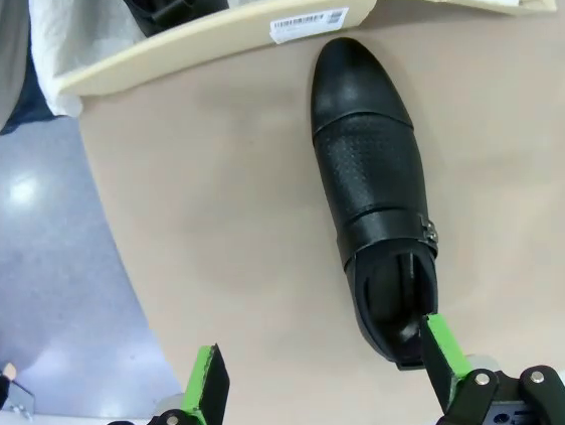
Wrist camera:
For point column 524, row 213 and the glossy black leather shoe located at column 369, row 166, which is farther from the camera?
Point column 524, row 213
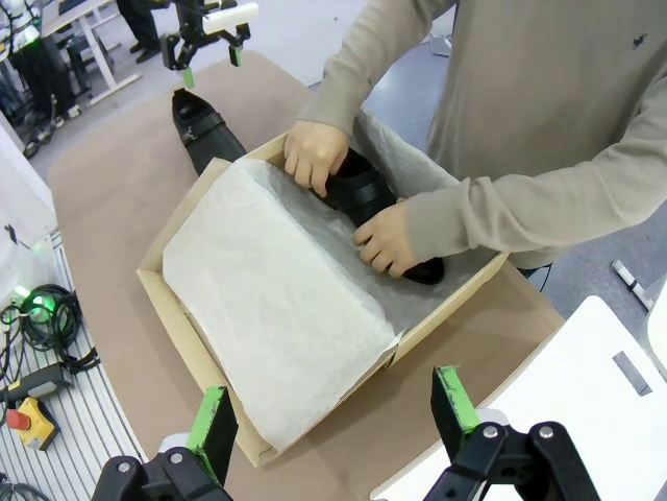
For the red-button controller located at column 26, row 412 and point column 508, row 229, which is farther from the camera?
The red-button controller located at column 26, row 412
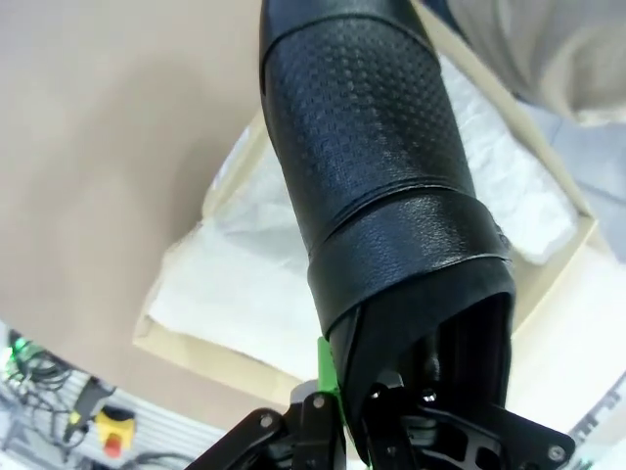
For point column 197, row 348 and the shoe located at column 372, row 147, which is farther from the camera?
Point column 197, row 348
